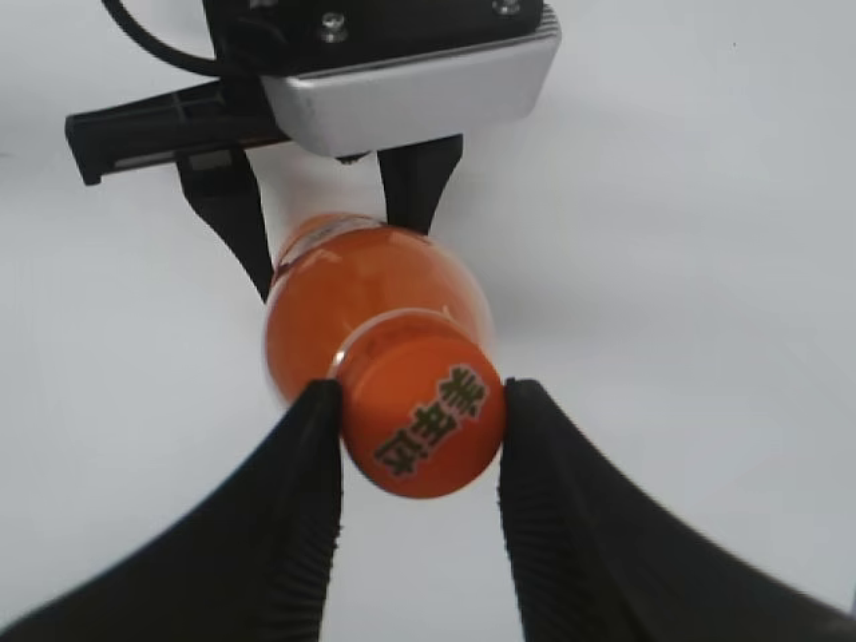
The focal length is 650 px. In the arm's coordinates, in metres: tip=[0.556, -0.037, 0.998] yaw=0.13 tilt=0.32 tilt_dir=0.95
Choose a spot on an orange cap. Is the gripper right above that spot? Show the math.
Orange cap: pixel (423, 415)
Going straight down, the gripper lands at: (424, 434)
Offset right in the image ≈ 0.000 m
Offset up in the image ≈ 0.005 m
Image right, in the arm's axes = (cos(yaw), sin(yaw)) = (cos(0.13), sin(0.13)) = (0.992, 0.130)
Image up, in the arm's axes = (-sin(yaw), cos(yaw)) = (-0.130, 0.992)
Move = offset right * image right + offset up * image up = 0.000 * (0.992, 0.130) + 0.005 * (-0.130, 0.992) = (-0.001, 0.005) m
Target = tip + move = (0.556, -0.037) + (-0.001, 0.005) = (0.555, -0.032) m
Length of the move = sqrt((-0.001)^2 + 0.005^2) = 0.005 m
Lined up (within 0.02 m)? 0.005 < 0.02, so yes
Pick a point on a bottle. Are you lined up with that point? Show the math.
Bottle: pixel (376, 310)
Going straight down, the gripper lands at: (424, 434)
Offset right in the image ≈ -0.004 m
Offset up in the image ≈ 0.018 m
Image right, in the arm's axes = (cos(yaw), sin(yaw)) = (cos(0.13), sin(0.13)) = (0.992, 0.130)
Image up, in the arm's axes = (-sin(yaw), cos(yaw)) = (-0.130, 0.992)
Move = offset right * image right + offset up * image up = -0.004 * (0.992, 0.130) + 0.018 * (-0.130, 0.992) = (-0.006, 0.017) m
Target = tip + move = (0.556, -0.037) + (-0.006, 0.017) = (0.550, -0.020) m
Length of the move = sqrt((-0.006)^2 + 0.017^2) = 0.018 m
Lined up (within 0.02 m)? 0.018 < 0.02, so yes
